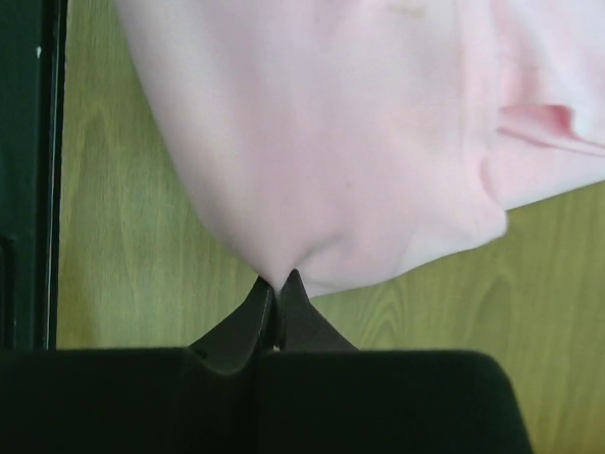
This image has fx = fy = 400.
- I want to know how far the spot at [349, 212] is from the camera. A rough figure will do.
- 202 mm
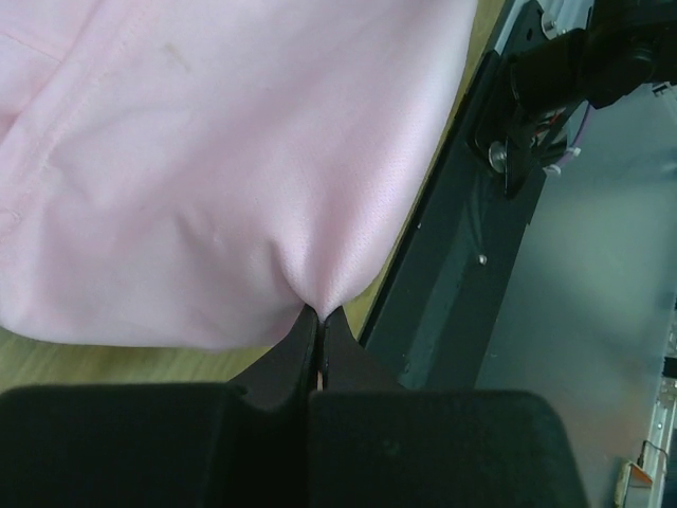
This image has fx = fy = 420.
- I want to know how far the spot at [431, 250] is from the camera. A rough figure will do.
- 337 mm
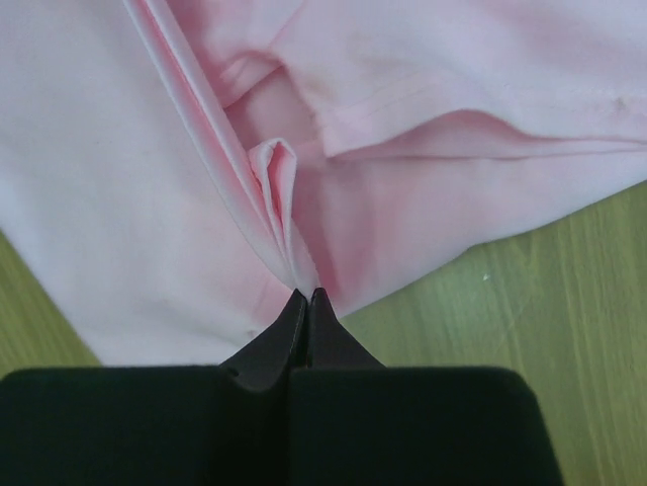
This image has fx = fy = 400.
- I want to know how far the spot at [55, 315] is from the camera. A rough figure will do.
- 235 mm
